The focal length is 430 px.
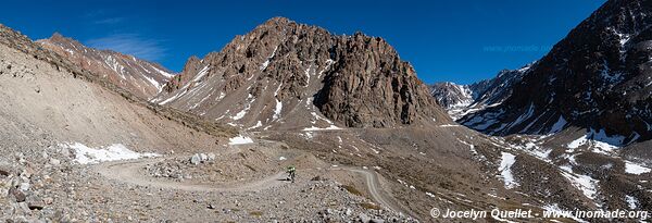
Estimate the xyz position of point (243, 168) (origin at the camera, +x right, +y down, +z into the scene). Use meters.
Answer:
(-10.38, 7.15, 54.50)

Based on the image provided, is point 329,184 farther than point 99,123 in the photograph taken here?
No

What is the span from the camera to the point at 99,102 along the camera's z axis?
212ft

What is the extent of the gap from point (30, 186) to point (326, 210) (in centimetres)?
1928

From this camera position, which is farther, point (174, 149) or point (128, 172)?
point (174, 149)

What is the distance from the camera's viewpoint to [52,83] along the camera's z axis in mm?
58188

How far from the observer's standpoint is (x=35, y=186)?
21.5 m

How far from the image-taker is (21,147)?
34.9m

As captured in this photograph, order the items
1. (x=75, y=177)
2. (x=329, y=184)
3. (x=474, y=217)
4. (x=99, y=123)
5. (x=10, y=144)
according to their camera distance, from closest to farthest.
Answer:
1. (x=75, y=177)
2. (x=10, y=144)
3. (x=329, y=184)
4. (x=99, y=123)
5. (x=474, y=217)

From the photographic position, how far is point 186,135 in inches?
2945

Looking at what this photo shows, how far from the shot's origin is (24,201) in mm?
18344

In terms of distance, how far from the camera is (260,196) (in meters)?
38.3

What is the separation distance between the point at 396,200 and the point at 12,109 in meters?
50.1

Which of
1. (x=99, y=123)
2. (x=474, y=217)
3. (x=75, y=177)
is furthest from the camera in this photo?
(x=474, y=217)

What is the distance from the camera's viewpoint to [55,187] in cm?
2325

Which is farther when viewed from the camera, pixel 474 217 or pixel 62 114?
pixel 474 217

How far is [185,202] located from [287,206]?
8274 millimetres

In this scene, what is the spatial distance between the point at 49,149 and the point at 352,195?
96.5ft

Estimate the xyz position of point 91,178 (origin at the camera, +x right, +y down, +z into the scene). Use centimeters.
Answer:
(-1625, 468, 2989)

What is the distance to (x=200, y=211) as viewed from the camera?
91.9 feet

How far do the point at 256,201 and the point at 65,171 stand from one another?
1388cm

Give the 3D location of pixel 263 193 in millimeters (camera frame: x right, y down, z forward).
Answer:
(-5880, 7670, 40531)

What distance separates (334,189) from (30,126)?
31838mm
